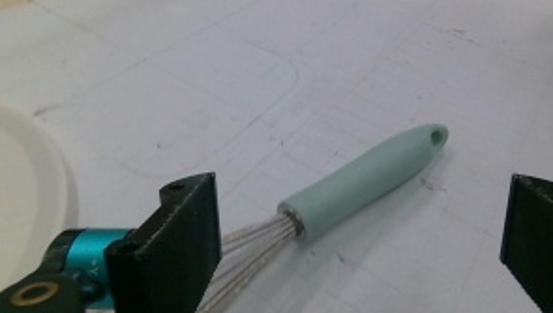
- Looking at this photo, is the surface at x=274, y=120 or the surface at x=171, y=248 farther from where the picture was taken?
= surface at x=274, y=120
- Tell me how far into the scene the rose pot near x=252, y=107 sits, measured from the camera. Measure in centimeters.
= Not found
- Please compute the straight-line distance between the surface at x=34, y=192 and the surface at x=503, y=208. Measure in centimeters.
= 24.2
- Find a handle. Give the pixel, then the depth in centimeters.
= x=362, y=177, 20.6 cm
